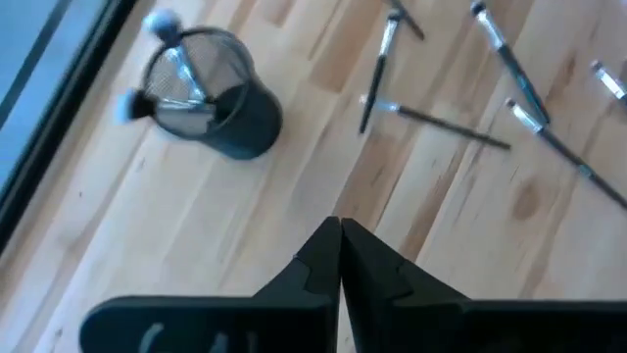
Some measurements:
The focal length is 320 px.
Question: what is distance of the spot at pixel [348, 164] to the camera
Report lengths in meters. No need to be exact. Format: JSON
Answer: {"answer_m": 0.31}

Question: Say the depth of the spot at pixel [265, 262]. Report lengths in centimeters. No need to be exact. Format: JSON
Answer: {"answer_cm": 31}

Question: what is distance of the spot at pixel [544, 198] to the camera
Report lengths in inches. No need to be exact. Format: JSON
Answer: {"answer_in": 11}

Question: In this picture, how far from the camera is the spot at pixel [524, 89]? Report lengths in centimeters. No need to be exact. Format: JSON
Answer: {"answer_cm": 29}

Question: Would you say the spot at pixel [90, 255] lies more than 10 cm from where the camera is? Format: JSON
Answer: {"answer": true}

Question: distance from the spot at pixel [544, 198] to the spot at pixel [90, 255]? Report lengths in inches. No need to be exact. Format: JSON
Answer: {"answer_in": 18}

